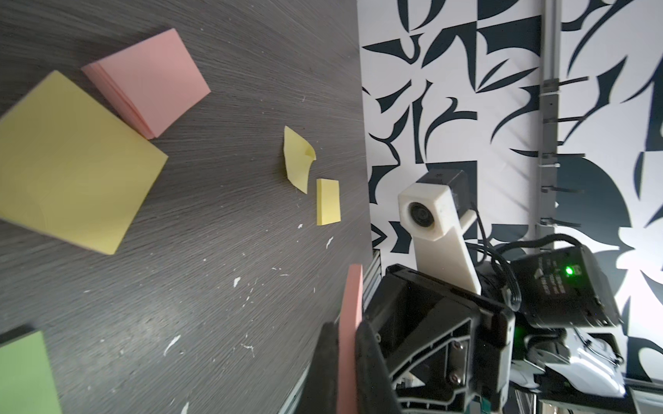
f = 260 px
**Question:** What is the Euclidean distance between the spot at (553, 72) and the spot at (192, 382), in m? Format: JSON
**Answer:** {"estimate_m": 0.830}

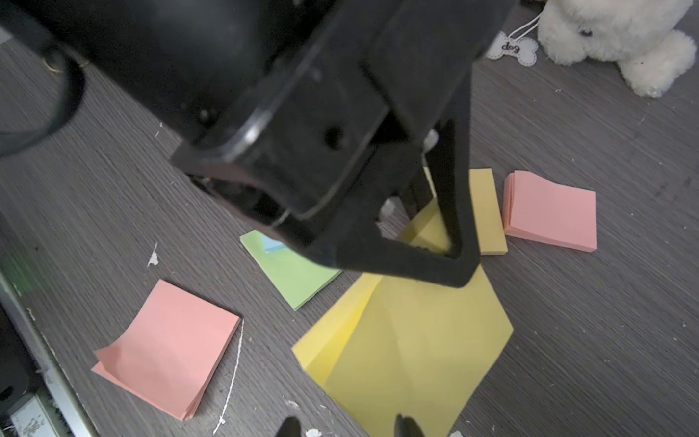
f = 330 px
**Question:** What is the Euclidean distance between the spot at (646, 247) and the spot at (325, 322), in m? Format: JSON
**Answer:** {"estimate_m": 0.311}

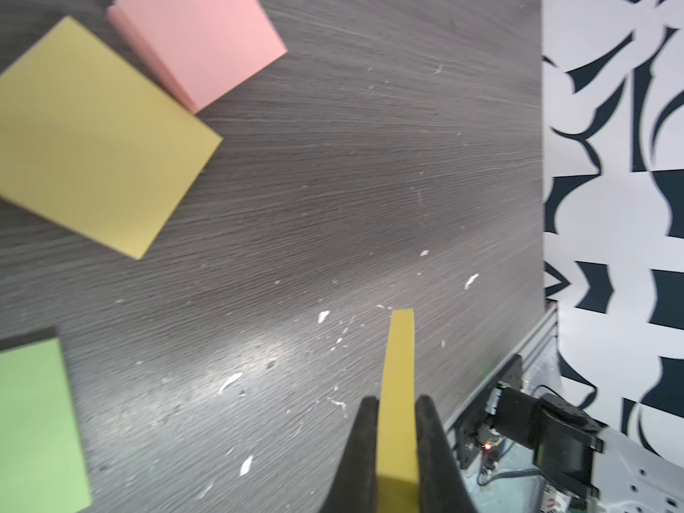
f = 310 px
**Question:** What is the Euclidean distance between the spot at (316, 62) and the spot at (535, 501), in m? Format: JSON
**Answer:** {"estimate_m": 0.840}

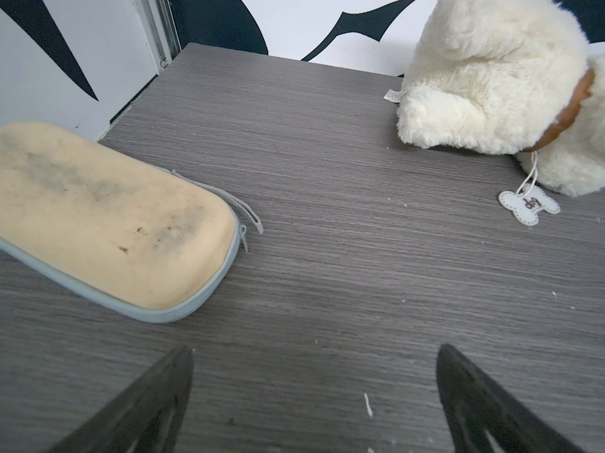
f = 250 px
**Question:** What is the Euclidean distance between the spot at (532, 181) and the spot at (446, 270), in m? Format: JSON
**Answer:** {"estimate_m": 0.143}

